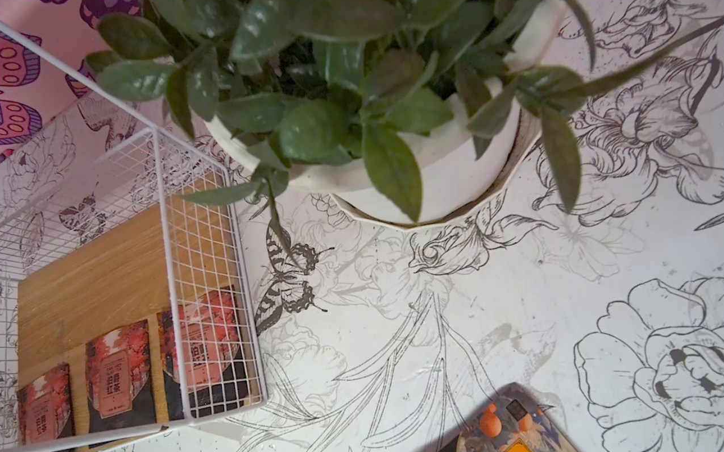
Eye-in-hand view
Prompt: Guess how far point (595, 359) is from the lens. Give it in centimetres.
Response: 22.1 centimetres

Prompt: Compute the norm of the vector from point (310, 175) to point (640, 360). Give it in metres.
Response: 0.204 metres

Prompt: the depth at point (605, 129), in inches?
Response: 9.8 inches

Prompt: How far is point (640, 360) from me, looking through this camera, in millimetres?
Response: 214 millimetres

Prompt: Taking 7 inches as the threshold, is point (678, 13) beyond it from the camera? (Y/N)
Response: Y

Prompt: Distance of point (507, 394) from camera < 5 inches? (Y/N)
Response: N

